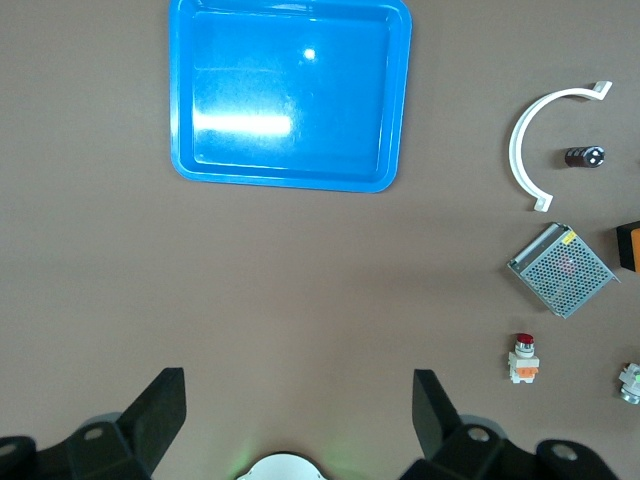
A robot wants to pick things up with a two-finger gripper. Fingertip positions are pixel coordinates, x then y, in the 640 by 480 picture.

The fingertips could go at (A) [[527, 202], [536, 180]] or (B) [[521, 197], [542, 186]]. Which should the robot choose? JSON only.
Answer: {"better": "A", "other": "off_balance"}

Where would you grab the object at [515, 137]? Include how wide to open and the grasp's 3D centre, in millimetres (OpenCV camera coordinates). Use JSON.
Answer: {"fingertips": [[506, 125], [526, 133]], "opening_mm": 32, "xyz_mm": [288, -171, 572]}

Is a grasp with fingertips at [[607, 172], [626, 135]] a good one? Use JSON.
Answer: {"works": false, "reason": "misses"}

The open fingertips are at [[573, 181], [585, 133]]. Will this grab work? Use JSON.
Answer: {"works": true}

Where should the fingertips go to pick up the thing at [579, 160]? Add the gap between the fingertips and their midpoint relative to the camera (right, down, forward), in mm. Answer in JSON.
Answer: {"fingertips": [[578, 174], [581, 140]], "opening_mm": 50, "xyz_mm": [382, -129, 571]}

